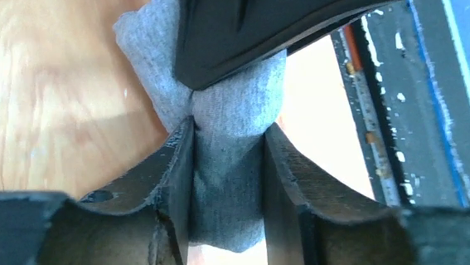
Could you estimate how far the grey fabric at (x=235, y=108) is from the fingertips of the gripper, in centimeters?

roughly 2.7 centimeters

